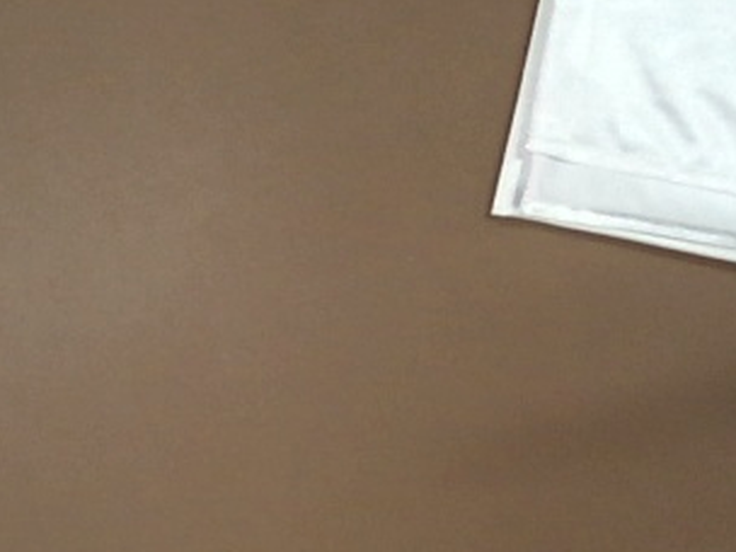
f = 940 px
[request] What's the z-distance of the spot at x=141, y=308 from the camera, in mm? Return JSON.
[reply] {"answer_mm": 597}
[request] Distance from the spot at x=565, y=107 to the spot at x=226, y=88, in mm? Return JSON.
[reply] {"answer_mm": 209}
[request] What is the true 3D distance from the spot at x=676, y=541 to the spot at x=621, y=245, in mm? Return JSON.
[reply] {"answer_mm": 193}
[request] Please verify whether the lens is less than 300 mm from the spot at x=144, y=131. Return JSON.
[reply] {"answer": false}
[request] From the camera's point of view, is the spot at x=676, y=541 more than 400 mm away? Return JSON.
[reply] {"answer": true}
